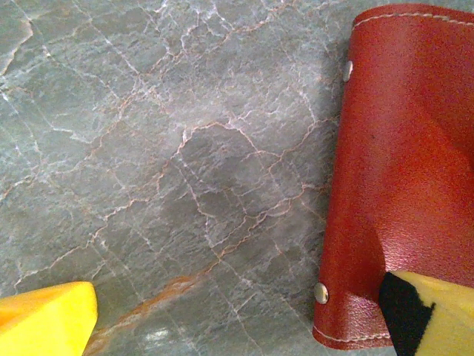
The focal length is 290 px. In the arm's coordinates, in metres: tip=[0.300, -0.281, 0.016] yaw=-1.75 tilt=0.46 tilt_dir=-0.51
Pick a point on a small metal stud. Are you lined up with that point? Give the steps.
Small metal stud: at (321, 294)
Spot straight below the gripper: (234, 279)
Error right in the picture: about 0.027 m
Error up in the picture: about -0.004 m
Picture right, in the arm's axes = (cos(yaw), sin(yaw)) = (cos(-1.75), sin(-1.75)) = (-0.178, -0.984)
Picture up, in the arm's axes = (-sin(yaw), cos(yaw)) = (0.984, -0.178)
Move = error right * picture right + error up * picture up = 0.027 * (-0.178, -0.984) + (-0.004) * (0.984, -0.178) = (-0.009, -0.026) m
Target = tip + move = (0.300, -0.281) + (-0.009, -0.026) = (0.291, -0.307) m
Length of the move = sqrt((-0.009)^2 + (-0.026)^2) = 0.028 m
Lined up (within 0.02 m)? 0.028 >= 0.02, so no
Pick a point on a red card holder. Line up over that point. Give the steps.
Red card holder: at (401, 214)
Spot straight below the gripper: (234, 279)
Error right in the picture: about 0.050 m
Error up in the picture: about 0.022 m
Picture right, in the arm's axes = (cos(yaw), sin(yaw)) = (cos(-1.75), sin(-1.75)) = (-0.178, -0.984)
Picture up, in the arm's axes = (-sin(yaw), cos(yaw)) = (0.984, -0.178)
Move = error right * picture right + error up * picture up = 0.050 * (-0.178, -0.984) + 0.022 * (0.984, -0.178) = (0.013, -0.053) m
Target = tip + move = (0.300, -0.281) + (0.013, -0.053) = (0.313, -0.334) m
Length of the move = sqrt(0.013^2 + (-0.053)^2) = 0.055 m
Lined up already (within 0.02 m)? 0.055 >= 0.02, so no
